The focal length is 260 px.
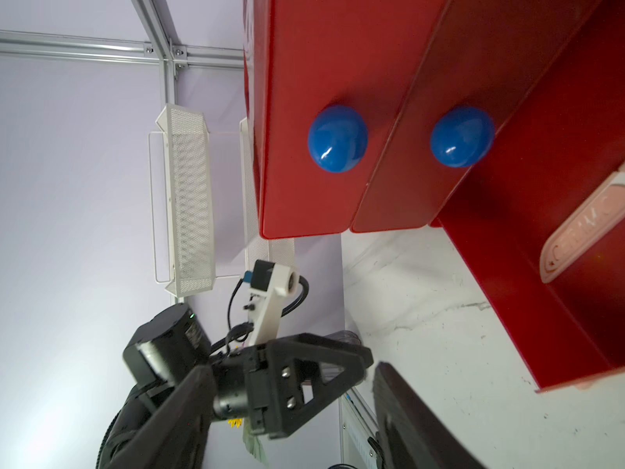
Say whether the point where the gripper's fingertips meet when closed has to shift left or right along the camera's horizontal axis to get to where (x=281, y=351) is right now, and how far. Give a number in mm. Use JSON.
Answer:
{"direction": "left", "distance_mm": 20}

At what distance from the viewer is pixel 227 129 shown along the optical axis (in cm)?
60.7

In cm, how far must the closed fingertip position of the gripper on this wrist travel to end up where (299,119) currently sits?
11.2

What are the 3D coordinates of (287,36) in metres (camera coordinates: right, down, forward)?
(-0.011, -0.075, 0.105)

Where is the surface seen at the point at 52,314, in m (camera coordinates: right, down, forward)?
(-0.575, 0.164, 0.531)

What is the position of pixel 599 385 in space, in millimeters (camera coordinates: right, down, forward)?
(196, 97, 202)

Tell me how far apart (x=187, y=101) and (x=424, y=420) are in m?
0.69

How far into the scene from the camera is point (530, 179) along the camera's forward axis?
0.23m

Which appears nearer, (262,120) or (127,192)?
(262,120)

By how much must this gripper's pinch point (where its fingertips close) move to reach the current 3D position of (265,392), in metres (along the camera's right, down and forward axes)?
(-0.033, 0.077, 0.128)

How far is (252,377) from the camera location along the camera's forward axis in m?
0.23

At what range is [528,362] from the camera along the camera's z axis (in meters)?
0.19

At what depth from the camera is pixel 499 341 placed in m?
0.27

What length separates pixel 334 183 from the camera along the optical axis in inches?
6.91

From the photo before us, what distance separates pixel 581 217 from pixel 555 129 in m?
0.06

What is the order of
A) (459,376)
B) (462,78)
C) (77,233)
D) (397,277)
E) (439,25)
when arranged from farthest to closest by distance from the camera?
(77,233), (397,277), (459,376), (462,78), (439,25)

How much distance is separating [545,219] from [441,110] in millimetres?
141

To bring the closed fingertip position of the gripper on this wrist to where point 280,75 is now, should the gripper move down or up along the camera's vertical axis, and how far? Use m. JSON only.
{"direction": "up", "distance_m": 0.116}

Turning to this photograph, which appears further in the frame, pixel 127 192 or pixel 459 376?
pixel 127 192

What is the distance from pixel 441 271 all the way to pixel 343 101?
0.878 feet

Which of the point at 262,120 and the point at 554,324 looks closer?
the point at 262,120

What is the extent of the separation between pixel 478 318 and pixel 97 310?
71.1cm

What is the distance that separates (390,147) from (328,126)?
5.4 cm

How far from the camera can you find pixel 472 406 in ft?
1.00

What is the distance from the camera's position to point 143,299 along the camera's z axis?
0.58 metres

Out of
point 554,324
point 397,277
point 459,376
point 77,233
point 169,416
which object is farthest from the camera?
point 77,233

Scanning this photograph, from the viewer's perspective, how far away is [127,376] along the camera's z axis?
22.64 inches
